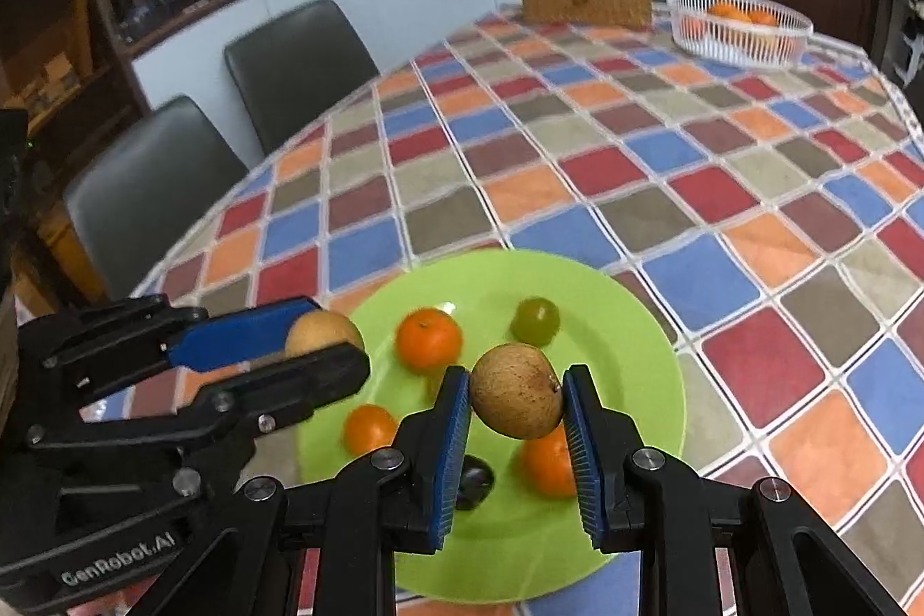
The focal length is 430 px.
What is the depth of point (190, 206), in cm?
66.0
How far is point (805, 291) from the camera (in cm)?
26.2
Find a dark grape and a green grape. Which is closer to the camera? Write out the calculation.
Dark grape: pixel (473, 483), depth ≈ 18.5 cm
Green grape: pixel (536, 320), depth ≈ 24.8 cm
Compare the depths: 18.5 < 24.8
Closer to the camera: dark grape
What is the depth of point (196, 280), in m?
0.359
